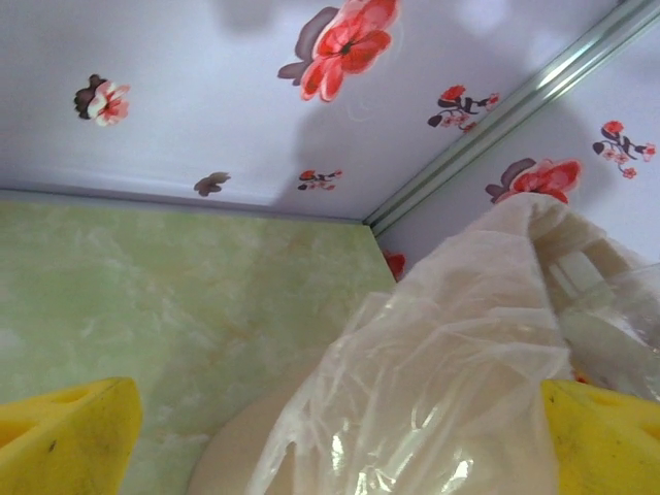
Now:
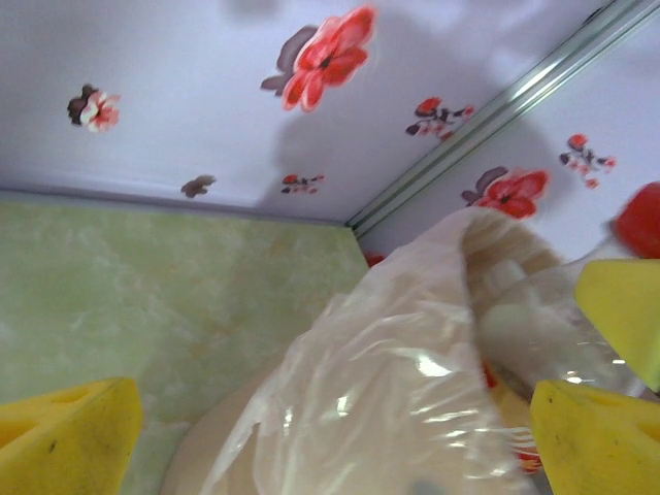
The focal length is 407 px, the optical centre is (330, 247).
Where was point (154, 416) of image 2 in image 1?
[170, 428]
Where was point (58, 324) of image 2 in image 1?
[68, 331]
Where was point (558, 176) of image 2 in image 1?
[592, 167]
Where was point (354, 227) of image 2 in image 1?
[371, 225]
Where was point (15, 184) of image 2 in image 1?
[22, 183]
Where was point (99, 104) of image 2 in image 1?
[107, 96]
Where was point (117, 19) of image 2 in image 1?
[125, 0]
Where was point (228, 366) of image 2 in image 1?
[247, 373]
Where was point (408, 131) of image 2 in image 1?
[430, 122]
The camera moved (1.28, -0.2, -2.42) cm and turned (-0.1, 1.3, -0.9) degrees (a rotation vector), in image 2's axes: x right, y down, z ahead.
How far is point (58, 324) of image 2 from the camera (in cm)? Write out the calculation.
Match in image 1: (68, 331)
Lens distortion: small
Without the rotation = (68, 331) rotated by (0.1, -1.3, 0.9) degrees = (54, 327)
Disparity in x = 54 - 58 = -4 px, too small to triangulate
Depth ~ 31.4 cm
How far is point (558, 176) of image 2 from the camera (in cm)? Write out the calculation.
Match in image 1: (592, 167)
Lens distortion: small
Without the rotation = (592, 167) rotated by (0.1, -1.3, 0.9) degrees = (580, 171)
Disparity in x = 580 - 558 = 22 px
Pixels from centre = 580 - 330 = 250 px
Depth = (focal length * move right - pixels from centre * move ahead) / disparity = (407 * 1.28 - 250 * (-2.42)) / 22 = (520.96 - (-605)) / 22 = 1125.96 / 22 = 51.2 cm
